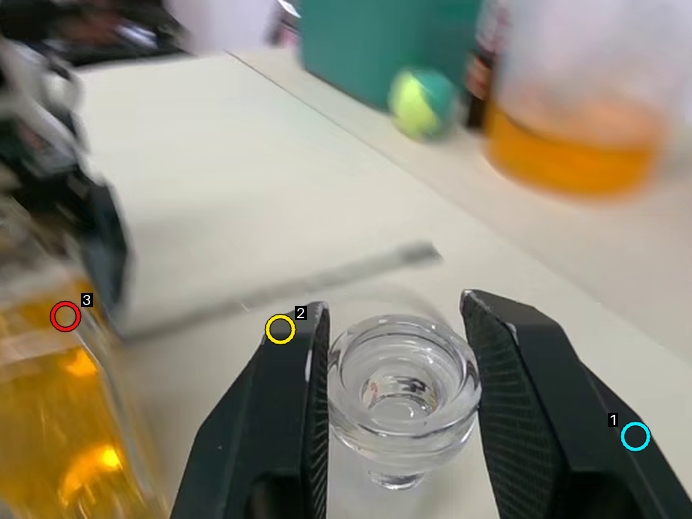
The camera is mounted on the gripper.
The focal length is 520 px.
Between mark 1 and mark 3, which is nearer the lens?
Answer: That's mark 1.
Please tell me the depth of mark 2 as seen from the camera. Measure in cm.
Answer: Around 7.8 cm.
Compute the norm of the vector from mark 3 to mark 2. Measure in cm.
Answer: The distance is about 10.6 cm.
